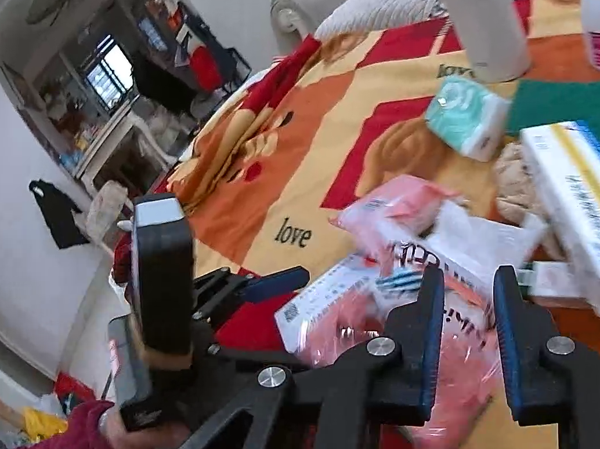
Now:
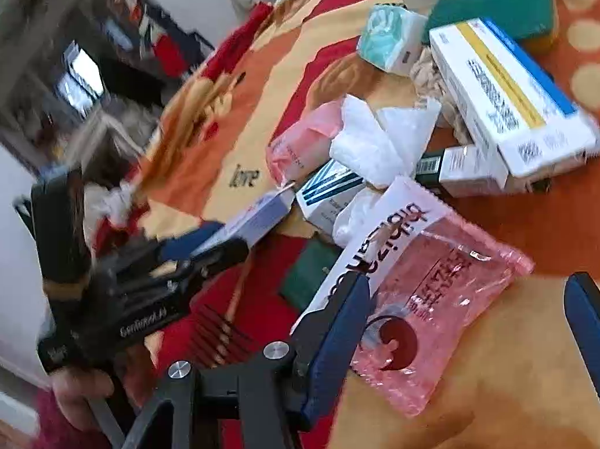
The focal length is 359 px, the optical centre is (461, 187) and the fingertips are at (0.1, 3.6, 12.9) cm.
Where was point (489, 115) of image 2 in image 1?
[593, 244]
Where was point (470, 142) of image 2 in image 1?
[562, 259]
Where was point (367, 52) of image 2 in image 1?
[439, 127]
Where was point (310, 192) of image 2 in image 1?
[388, 282]
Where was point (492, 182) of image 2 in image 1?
[585, 304]
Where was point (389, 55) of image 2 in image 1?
[467, 138]
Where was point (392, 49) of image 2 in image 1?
[471, 132]
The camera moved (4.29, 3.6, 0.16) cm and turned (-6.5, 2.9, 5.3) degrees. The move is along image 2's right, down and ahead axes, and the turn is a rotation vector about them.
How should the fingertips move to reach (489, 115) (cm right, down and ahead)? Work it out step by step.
In image 1: (593, 244)
Lens distortion: too large to triangulate
Depth by eye: about 16.0 cm
Right of the camera = (x - centre x) * depth / focal length = (489 - 461) * 16.0 / 359 = 1.2 cm
Down from the camera = (y - centre y) * depth / focal length = (115 - 187) * 16.0 / 359 = -3.2 cm
Offset = (right, down, depth) - fingertips = (1.2, -3.2, 16.0) - (0.1, 3.6, 12.9) = (1.1, -6.8, 3.1) cm
Between the fingers? no
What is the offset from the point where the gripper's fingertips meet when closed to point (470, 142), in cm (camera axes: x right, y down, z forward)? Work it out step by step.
In image 1: (562, 259)
Lens distortion: small
Without the rotation = (562, 259) rotated by (6.5, -2.9, -5.3) degrees = (546, 208)
Shift in x = 546 - 470 = 76 px
Pixels from centre = 546 - 461 = 85 px
Depth = (focal length * move right - pixels from centre * move ahead) / shift = (359 * 4.29 - 85 * 0.16) / 76 = (1540.11 - 13.6) / 76 = 1526.51 / 76 = 20.1 cm
Right of the camera = (x - centre x) * depth / focal length = (470 - 461) * 20.1 / 359 = 0.5 cm
Down from the camera = (y - centre y) * depth / focal length = (142 - 187) * 20.1 / 359 = -2.5 cm
Offset = (right, down, depth) - fingertips = (0.5, -2.5, 20.1) - (0.1, 3.6, 12.9) = (0.4, -6.1, 7.2) cm
Between the fingers? no
